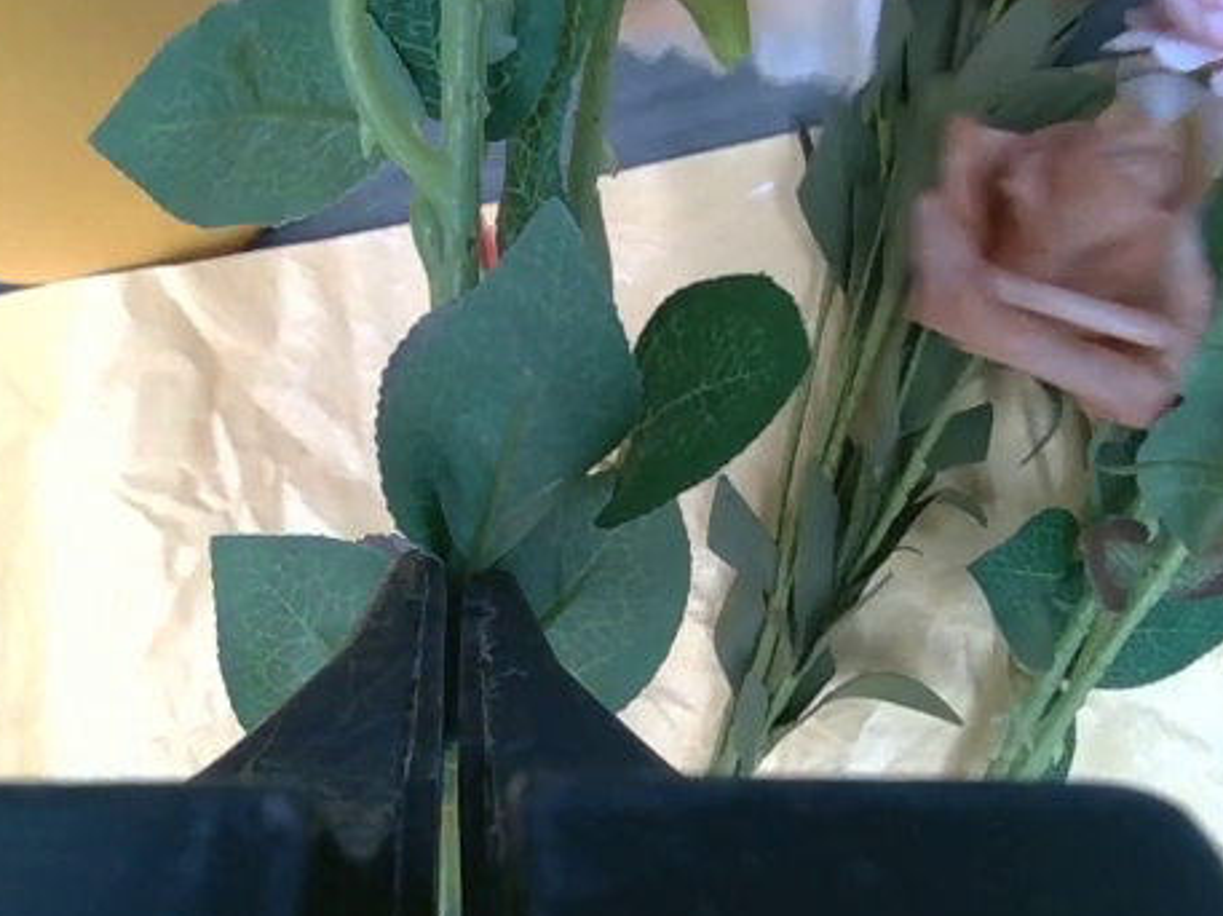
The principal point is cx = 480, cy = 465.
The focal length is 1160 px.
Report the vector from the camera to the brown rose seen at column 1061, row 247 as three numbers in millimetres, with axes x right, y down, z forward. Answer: (96, -36, 191)
